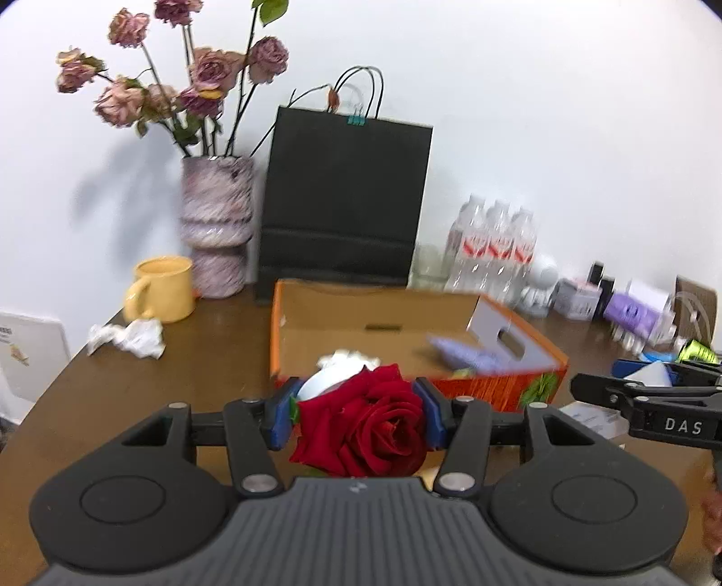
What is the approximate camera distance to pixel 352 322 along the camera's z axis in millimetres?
505

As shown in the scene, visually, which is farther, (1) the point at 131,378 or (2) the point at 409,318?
(2) the point at 409,318

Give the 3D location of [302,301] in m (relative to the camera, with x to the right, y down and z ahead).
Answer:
(-0.080, -0.001, 0.476)

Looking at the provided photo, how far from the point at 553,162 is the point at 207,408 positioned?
2.650 feet

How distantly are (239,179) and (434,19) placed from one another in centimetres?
50.4

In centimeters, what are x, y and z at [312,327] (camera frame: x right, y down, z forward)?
(-6.9, 3.7, 49.5)

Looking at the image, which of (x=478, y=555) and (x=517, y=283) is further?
(x=517, y=283)

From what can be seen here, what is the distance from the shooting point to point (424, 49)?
0.515 meters

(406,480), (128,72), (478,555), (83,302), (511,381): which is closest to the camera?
(478,555)

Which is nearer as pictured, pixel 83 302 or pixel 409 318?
pixel 409 318

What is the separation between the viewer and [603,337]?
0.620 meters

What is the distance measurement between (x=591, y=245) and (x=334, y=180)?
0.691 meters

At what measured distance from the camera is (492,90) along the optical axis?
55.9 cm

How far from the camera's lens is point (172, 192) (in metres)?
0.566

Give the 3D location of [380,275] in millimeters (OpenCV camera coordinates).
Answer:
(35, -45, 565)

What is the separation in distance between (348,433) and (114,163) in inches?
28.53

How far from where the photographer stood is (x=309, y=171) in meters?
0.493

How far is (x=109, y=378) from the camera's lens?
0.305m

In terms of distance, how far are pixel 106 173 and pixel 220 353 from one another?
0.504 meters

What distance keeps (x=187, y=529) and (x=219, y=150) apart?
548 millimetres

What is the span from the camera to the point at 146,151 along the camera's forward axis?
20.70 inches

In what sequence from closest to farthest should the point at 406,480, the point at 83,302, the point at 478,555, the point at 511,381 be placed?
the point at 478,555 < the point at 406,480 < the point at 511,381 < the point at 83,302

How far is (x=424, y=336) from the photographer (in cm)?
51.8
